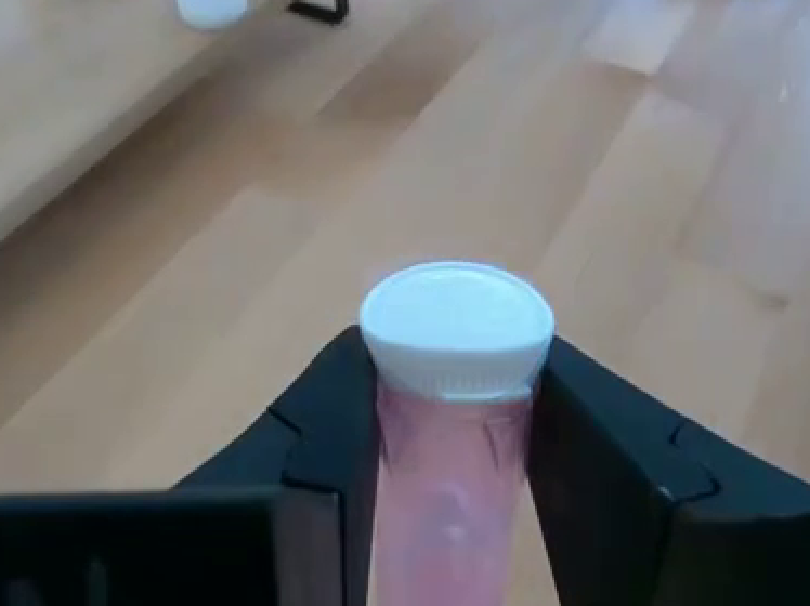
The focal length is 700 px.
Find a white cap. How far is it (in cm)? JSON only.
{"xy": [455, 332], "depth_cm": 9.2}
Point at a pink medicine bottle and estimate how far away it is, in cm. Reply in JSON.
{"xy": [451, 483], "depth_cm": 9.4}
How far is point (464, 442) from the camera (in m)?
0.092
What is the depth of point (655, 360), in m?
0.267
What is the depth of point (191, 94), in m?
0.382
